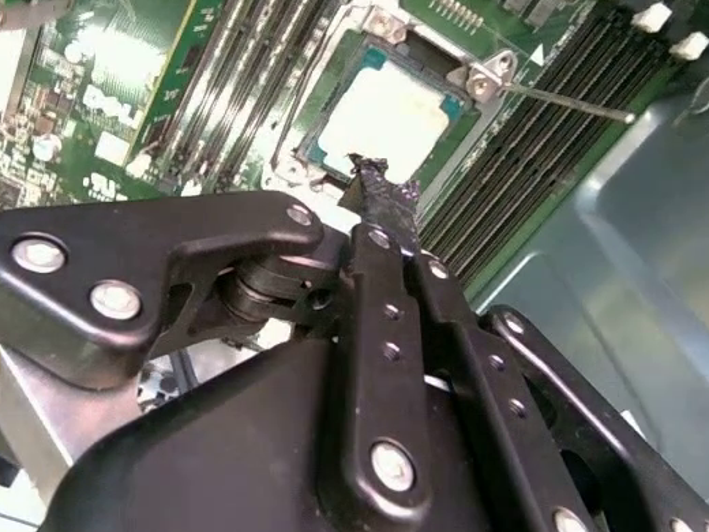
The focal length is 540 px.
Prompt: Identify the one closer to the camera: the spot at (533, 266) or the spot at (480, 33).
Response: The spot at (480, 33).

Prompt: Determine whether the spot at (355, 248) or the spot at (627, 97) is closer to the camera.
Response: The spot at (355, 248).

Prompt: Quick check: how far is the spot at (501, 64) from the spot at (480, 33), in centimeters?
Response: 1.6 cm.

Prompt: what depth is the spot at (66, 381) at
Report lengths in centimeters.
Response: 6.7 cm.

Prompt: How far off is the spot at (378, 52) from whoever took this picture, in centimeters?
Response: 20.4 cm.

Prompt: From this vantage point, how far off is the spot at (501, 64), in centimeters?
Response: 21.4 cm.

Prompt: How far are the spot at (533, 266) and the spot at (66, 381) from each other, in centimeters?
Response: 22.0 cm.

Prompt: Can you measure the spot at (355, 248) to the spot at (378, 52), in centimeters?
Response: 12.1 cm.

